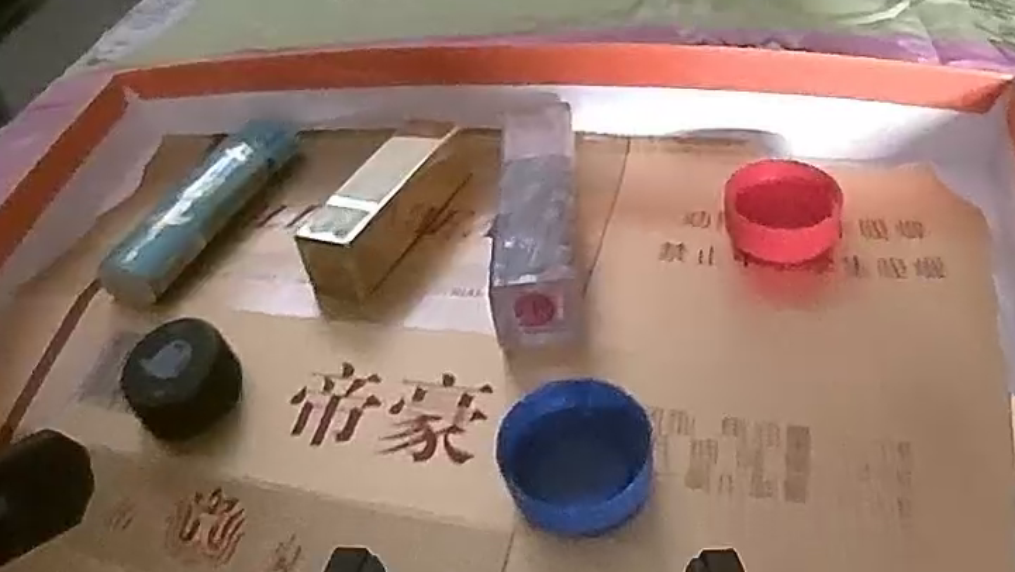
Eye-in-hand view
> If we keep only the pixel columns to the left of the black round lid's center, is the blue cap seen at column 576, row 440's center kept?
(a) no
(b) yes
a
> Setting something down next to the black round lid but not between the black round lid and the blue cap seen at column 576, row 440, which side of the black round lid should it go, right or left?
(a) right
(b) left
b
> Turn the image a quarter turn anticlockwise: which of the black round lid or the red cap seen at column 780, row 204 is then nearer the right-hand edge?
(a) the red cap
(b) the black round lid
b
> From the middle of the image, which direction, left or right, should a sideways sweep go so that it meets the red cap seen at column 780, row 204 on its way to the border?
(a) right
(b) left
a
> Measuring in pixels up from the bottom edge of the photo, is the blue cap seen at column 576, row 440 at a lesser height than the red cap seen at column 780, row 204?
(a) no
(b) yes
b
